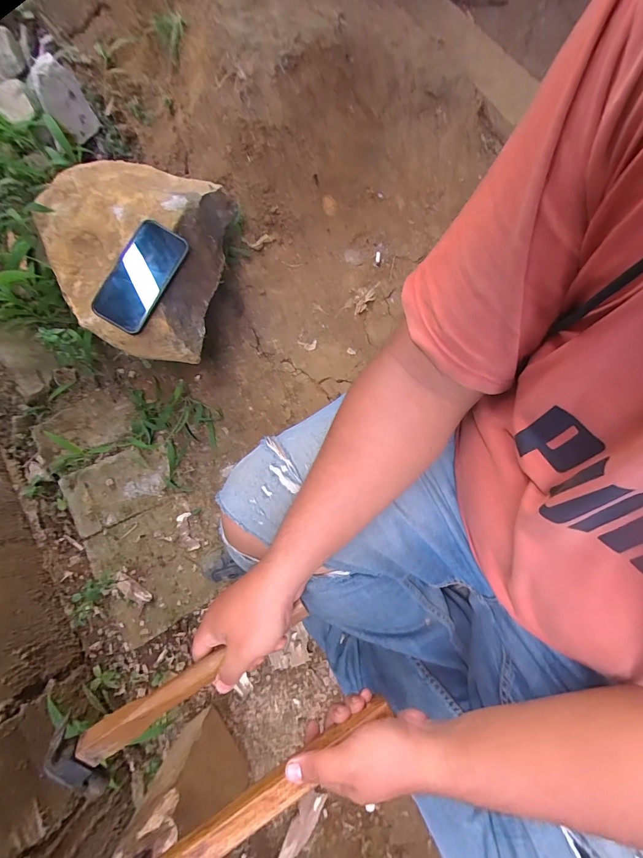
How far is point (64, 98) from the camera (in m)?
0.687
